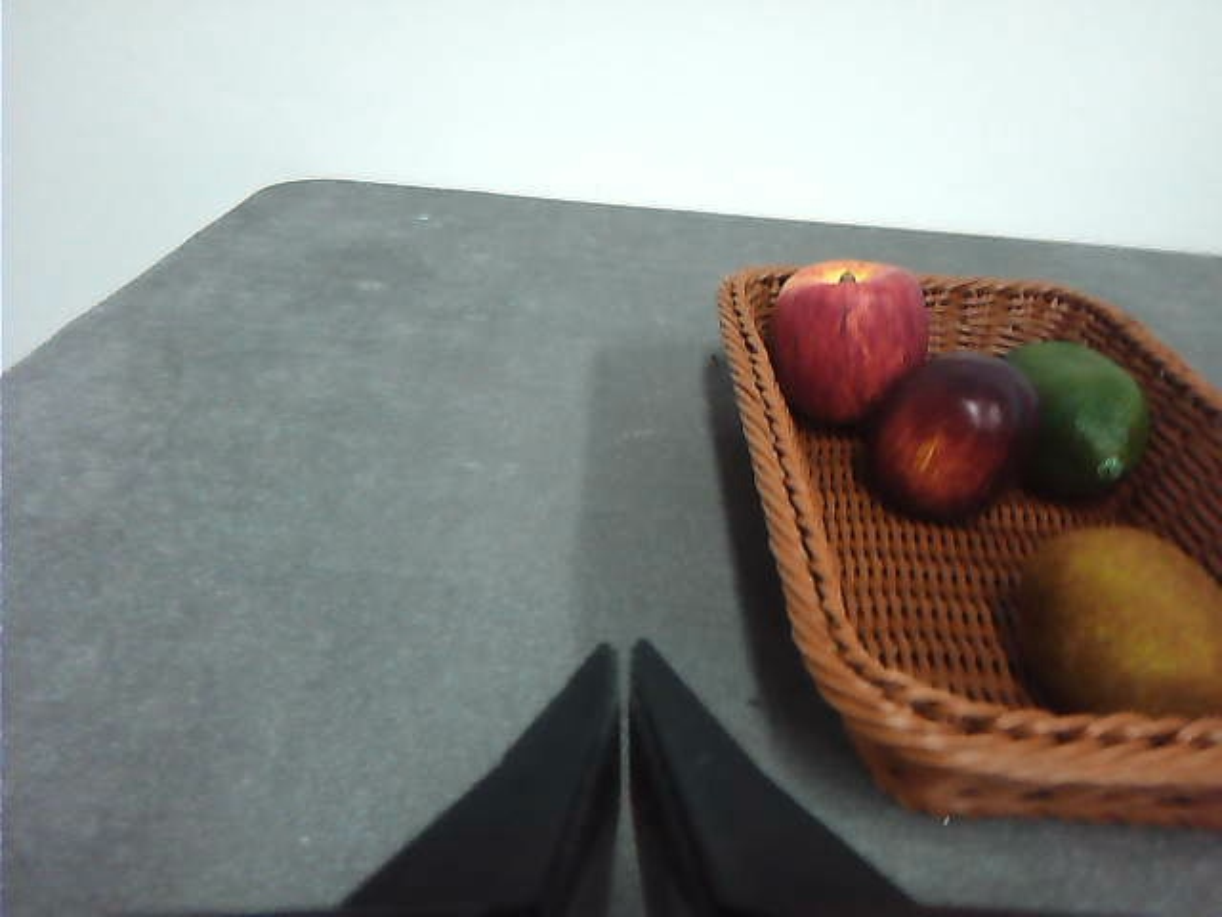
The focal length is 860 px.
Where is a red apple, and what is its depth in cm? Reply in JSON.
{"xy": [848, 337], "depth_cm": 36.1}
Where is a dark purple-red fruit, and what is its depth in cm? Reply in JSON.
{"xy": [951, 436], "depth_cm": 31.8}
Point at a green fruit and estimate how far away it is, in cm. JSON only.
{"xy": [1081, 415], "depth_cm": 33.9}
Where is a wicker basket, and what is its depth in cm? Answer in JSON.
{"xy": [898, 719], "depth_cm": 19.6}
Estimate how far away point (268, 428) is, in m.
0.381
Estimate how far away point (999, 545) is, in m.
0.340
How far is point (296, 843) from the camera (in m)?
0.220
